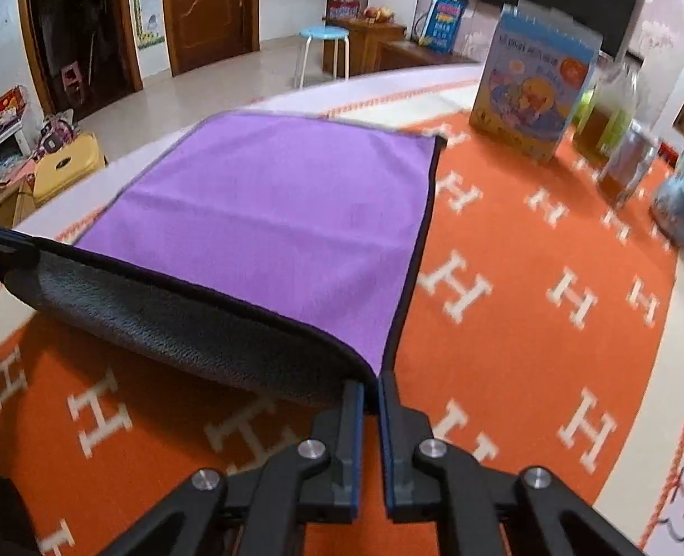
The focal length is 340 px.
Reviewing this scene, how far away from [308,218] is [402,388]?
148 mm

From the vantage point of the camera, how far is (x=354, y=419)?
88mm

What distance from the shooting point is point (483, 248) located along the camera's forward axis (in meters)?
0.266

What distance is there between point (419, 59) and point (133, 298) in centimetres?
230.1

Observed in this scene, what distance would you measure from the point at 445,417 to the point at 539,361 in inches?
3.35

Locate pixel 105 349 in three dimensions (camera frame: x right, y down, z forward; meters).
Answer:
(-0.167, 0.047, 0.193)

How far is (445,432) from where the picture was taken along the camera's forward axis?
176 mm

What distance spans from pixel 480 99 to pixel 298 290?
0.350 meters

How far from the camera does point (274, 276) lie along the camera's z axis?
0.758 ft

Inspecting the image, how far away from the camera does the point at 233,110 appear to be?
38.6 cm

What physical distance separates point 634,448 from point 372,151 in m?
0.360

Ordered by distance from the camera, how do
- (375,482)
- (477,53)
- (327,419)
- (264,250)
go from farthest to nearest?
(477,53)
(264,250)
(375,482)
(327,419)

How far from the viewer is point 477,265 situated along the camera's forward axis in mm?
254

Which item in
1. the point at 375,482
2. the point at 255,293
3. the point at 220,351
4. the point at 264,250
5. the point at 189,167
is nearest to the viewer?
the point at 220,351

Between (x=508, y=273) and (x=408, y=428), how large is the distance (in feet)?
0.691

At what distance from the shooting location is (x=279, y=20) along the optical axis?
2750 millimetres

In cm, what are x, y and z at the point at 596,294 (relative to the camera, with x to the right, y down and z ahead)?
(22.8, 1.2, 24.5)

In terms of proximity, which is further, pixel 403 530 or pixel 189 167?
pixel 189 167

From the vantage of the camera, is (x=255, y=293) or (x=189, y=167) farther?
(x=189, y=167)

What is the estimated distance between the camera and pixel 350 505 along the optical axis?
0.195ft

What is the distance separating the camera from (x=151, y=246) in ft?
0.796

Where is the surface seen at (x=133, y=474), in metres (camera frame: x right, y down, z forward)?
(-0.125, 0.112, 0.148)

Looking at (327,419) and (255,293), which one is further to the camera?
(255,293)
